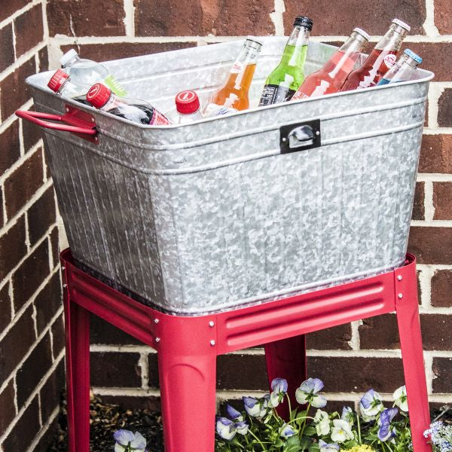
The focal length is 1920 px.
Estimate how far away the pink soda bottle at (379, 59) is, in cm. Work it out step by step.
Opposite edges: (402, 21), (346, 91)
Real size ≈ 11.6 cm
Size in pixels = √((402 - 346)² + (91 - 21)²) = 90 px
Depth = focal length · real size / size in pixels = 1920 · 11.6 / 90 = 247.5 cm
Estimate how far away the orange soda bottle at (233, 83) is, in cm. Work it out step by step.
Opposite edges: (254, 37), (207, 117)
Real size ≈ 12.2 cm
Size in pixels = √((254 - 207)² + (117 - 37)²) = 93 px
Depth = focal length · real size / size in pixels = 1920 · 12.2 / 93 = 251.9 cm
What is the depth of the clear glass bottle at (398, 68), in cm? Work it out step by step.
Opposite edges: (410, 49), (380, 85)
Real size ≈ 6.0 cm
Size in pixels = √((410 - 380)² + (85 - 49)²) = 47 px
Depth = focal length · real size / size in pixels = 1920 · 6.0 / 47 = 245.1 cm
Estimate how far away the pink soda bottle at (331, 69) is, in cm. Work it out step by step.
Opposite edges: (361, 29), (292, 101)
Real size ≈ 13.0 cm
Size in pixels = √((361 - 292)² + (101 - 29)²) = 100 px
Depth = focal length · real size / size in pixels = 1920 · 13.0 / 100 = 249.6 cm
